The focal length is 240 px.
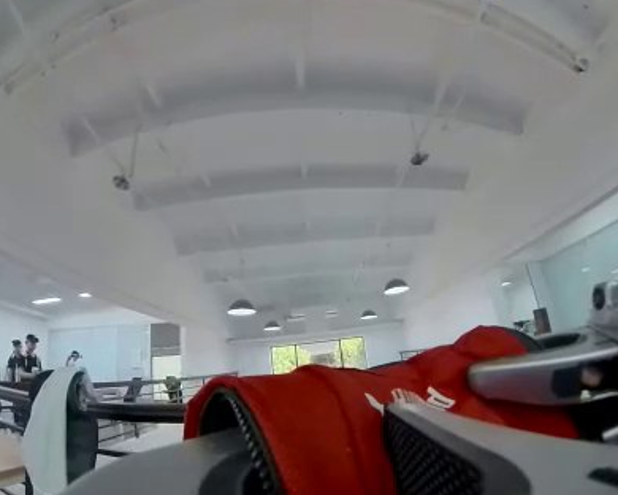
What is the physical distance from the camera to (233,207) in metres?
4.42

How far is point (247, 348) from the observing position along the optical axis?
7435 millimetres

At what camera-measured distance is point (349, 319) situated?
7438 millimetres

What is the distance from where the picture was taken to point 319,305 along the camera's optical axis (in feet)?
24.76

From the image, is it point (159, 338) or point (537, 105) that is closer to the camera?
point (537, 105)

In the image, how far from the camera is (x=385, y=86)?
240.0 cm

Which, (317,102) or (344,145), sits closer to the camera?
(317,102)

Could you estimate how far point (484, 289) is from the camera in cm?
371.3

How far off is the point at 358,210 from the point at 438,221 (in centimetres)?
198.6

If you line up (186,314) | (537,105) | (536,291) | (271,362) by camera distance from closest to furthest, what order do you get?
1. (537,105)
2. (536,291)
3. (186,314)
4. (271,362)

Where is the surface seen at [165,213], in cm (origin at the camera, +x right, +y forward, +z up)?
(-267.0, 430.5, 68.0)

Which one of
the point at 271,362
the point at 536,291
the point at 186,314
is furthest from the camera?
the point at 271,362

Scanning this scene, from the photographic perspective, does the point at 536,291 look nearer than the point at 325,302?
Yes

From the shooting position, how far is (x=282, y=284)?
688.1 centimetres

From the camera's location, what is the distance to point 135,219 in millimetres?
3967

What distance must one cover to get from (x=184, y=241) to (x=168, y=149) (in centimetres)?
245.2

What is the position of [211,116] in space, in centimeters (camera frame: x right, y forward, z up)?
(-109.4, 251.7, 144.6)

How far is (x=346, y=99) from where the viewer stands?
8.283 ft

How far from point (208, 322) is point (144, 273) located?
274.3 cm

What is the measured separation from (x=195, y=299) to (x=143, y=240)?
224.3 cm

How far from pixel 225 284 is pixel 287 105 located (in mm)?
5407

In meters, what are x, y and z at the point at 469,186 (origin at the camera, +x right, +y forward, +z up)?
(2.871, 3.761, 1.217)

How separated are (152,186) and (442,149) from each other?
458.4 cm
